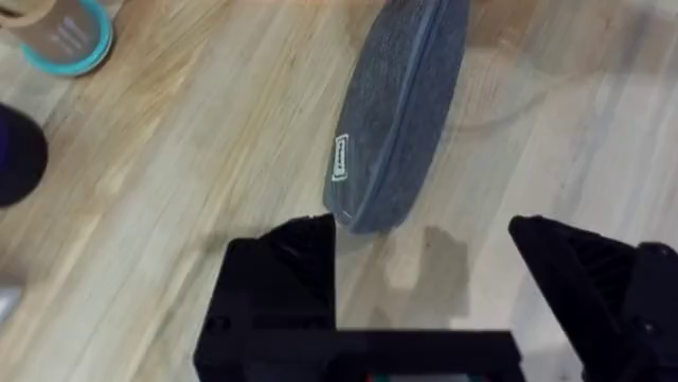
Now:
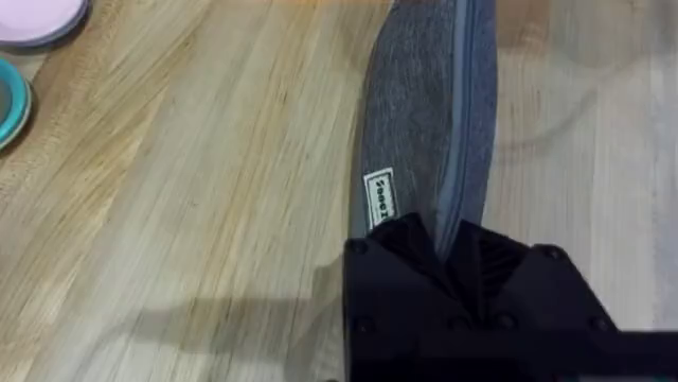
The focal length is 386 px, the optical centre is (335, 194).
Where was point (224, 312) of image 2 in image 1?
[224, 208]
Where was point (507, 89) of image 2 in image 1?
[471, 82]
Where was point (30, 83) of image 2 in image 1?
[112, 21]
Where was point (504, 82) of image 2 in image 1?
[470, 75]
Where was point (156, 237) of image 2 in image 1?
[186, 149]
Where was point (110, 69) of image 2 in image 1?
[168, 18]
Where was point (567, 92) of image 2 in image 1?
[520, 92]
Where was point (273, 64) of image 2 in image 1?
[289, 32]
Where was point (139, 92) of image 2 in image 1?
[187, 40]
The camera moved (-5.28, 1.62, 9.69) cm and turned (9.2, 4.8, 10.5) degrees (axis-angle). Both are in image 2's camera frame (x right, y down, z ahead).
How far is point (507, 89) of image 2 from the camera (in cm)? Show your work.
Same point in image 1: (471, 82)
Lens distortion: small
Corrected for the turn = (471, 82) rotated by (-9.2, -4.8, -10.5) degrees = (416, 130)
Disparity in x = 416 - 507 = -91 px
Pixels from centre = 416 - 335 = 81 px
Depth = (focal length · move right - pixels from centre · move ahead) / disparity = (386 · (-5.28) - 81 · 9.69) / (-91) = (-2038.08 - 784.89) / (-91) = -2822.97 / (-91) = 31.0 cm
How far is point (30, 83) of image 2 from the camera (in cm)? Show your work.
Same point in image 1: (112, 21)
Lens distortion: small
Corrected for the turn = (112, 21) rotated by (-9.2, -4.8, -10.5) degrees = (56, 129)
Disparity in y = 129 - 83 = 46 px
Pixels from centre = 129 - 194 = -65 px
Depth = (focal length · move down - pixels from centre · move ahead) / disparity = (386 · 1.62 - (-65) · 9.69) / 46 = (625.32 - (-629.85)) / 46 = 1255.17 / 46 = 27.3 cm
